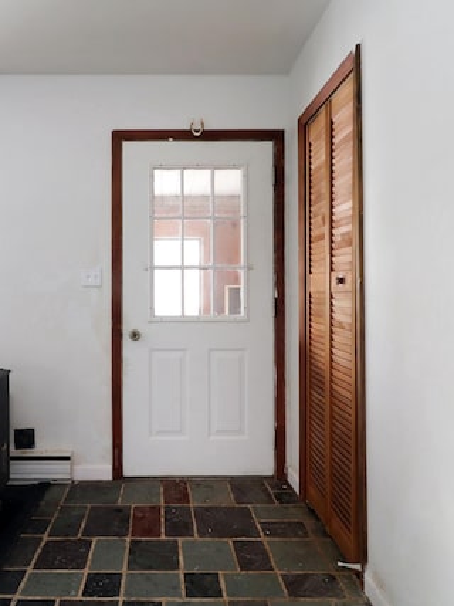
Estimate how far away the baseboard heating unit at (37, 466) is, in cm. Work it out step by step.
Endpoints: (10, 467), (73, 465)
Physical size ≈ 38.5 cm
Apparent size = √((73 - 10)² + (467 - 465)²) = 63 px
Focal length ≈ 480 px
Depth = focal length · physical size / apparent size = 480 · 38.5 / 63 = 293.3 cm
